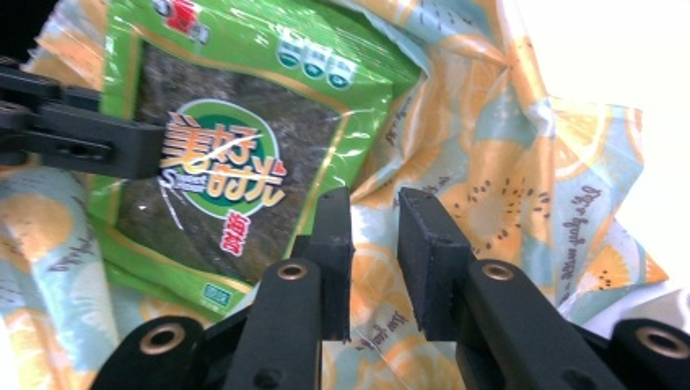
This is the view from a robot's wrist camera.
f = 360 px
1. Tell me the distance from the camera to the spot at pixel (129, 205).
16.3 centimeters.
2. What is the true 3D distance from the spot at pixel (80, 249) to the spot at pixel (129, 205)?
2.7 centimeters.
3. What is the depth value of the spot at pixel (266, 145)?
15.2 centimeters.
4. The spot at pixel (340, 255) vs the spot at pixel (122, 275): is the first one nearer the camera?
Yes.
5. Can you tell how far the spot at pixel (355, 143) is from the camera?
14.6 centimeters.
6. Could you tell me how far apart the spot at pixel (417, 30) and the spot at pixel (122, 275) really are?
17.3 centimeters.
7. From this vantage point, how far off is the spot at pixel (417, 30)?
13.2 centimeters.
